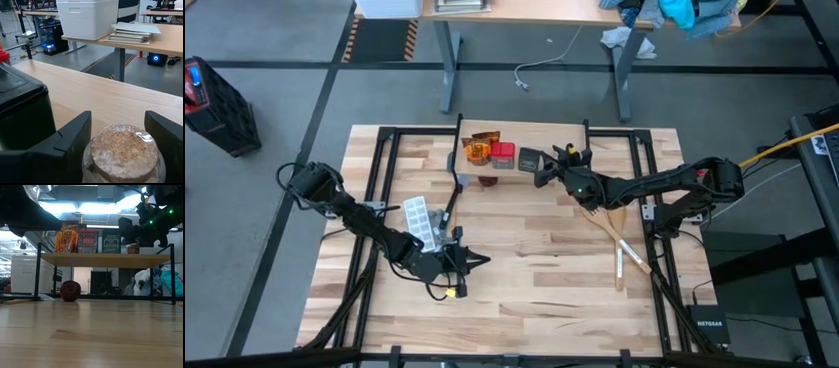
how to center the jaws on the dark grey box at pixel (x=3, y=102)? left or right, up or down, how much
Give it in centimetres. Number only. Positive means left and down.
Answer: (5.2, -2.8)
